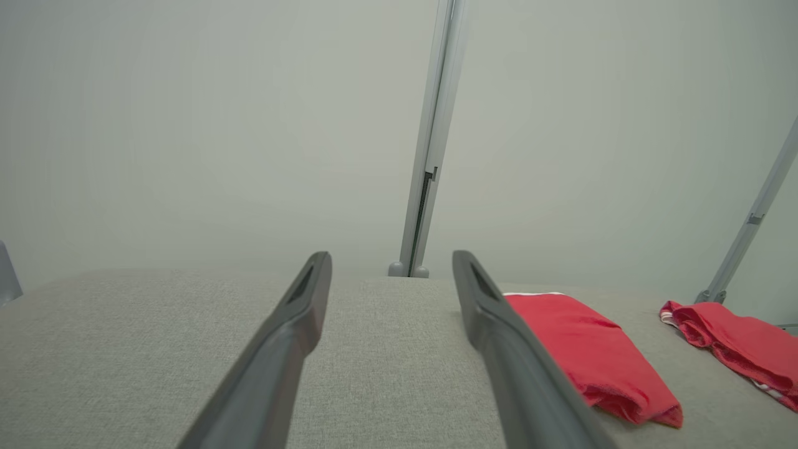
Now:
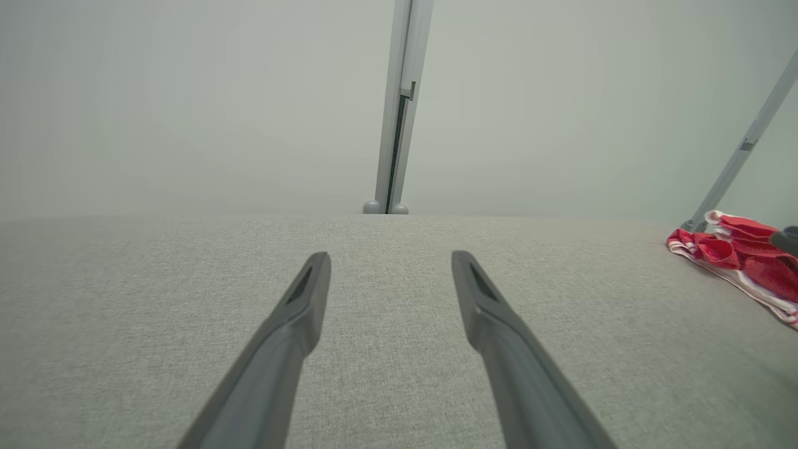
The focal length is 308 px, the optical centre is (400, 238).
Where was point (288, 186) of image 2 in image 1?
[326, 247]
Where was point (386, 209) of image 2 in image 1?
[409, 271]
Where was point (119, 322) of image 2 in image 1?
[216, 351]
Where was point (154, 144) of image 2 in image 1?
[222, 209]
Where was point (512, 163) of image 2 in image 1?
[523, 234]
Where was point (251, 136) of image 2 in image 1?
[300, 205]
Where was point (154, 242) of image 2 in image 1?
[233, 293]
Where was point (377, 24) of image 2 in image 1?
[408, 123]
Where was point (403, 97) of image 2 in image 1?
[427, 175]
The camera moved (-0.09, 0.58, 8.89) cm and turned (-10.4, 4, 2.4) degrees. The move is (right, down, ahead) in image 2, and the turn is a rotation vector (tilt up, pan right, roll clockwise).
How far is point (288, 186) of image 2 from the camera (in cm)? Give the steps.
In image 1: (326, 247)
Lens distortion: small
Corrected for the turn = (326, 247) rotated by (10.4, -4, -2.4) degrees = (301, 194)
Parallax in x = 301 - 288 = 13 px
Pixels from centre = 301 - 400 = -99 px
Depth = (focal length * move right - pixels from centre * move ahead) / parallax = (308 * (-0.09) - (-99) * 8.89) / 13 = (-27.72 - (-880.11)) / 13 = 852.39 / 13 = 65.6 cm
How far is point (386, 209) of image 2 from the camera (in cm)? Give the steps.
In image 1: (409, 271)
Lens distortion: small
Corrected for the turn = (409, 271) rotated by (10.4, -4, -2.4) degrees = (388, 215)
Parallax in y = 215 - 209 = 6 px, too small to triangulate
Estimated depth ~ 76.1 cm
